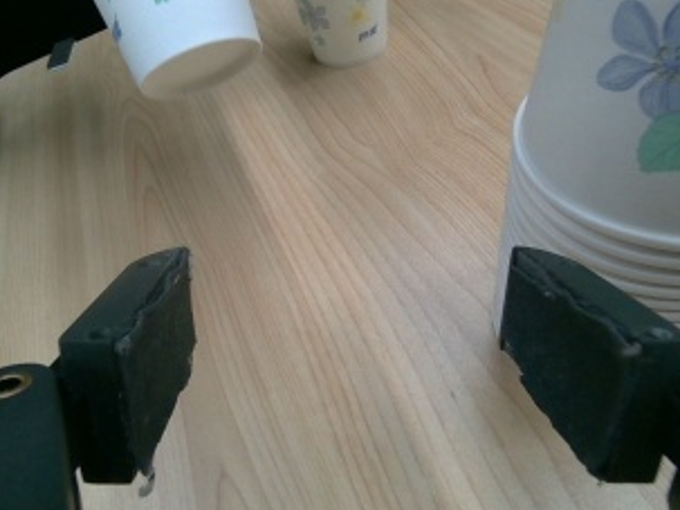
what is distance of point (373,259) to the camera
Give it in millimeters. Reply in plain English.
From where the picture was taken, point (373,259) is about 234 millimeters away.
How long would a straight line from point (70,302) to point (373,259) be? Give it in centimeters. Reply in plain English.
A string stretched from point (70,302) to point (373,259) would measure 16.5 centimeters.
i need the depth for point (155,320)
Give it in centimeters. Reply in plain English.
The z-distance from the camera to point (155,320) is 7.7 centimeters.
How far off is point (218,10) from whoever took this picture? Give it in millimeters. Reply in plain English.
The depth of point (218,10) is 175 millimeters.
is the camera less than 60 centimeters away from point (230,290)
Yes
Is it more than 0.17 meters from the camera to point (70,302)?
Yes
